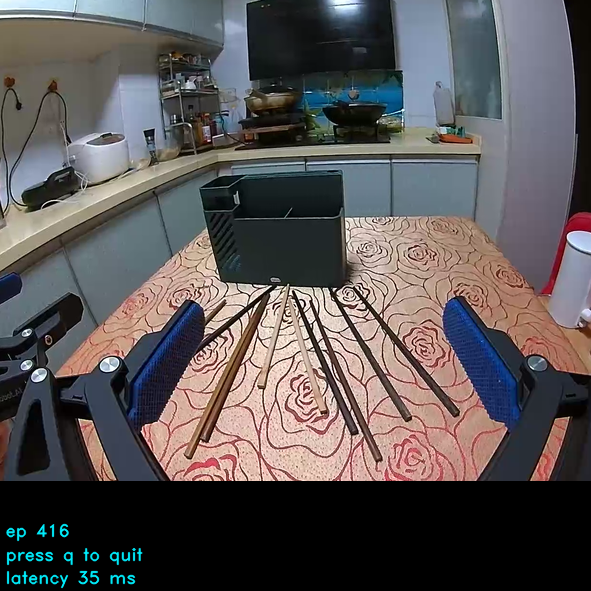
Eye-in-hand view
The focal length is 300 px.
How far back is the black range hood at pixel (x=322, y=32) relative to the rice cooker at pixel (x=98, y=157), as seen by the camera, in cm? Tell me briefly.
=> About 35.2 centimetres.
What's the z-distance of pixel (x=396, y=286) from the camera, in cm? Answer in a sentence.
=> I'd estimate 42.5 centimetres.
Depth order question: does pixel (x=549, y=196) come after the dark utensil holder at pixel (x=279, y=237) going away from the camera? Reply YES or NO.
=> YES.
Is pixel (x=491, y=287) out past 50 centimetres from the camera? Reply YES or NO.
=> NO.
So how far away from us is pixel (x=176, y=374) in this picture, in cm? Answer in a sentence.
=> I'd estimate 8.8 centimetres.
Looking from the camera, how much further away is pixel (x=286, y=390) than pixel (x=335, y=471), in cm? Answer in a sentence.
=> It's 9.1 centimetres farther away.
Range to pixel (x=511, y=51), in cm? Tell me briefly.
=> 60.7 centimetres from the camera.
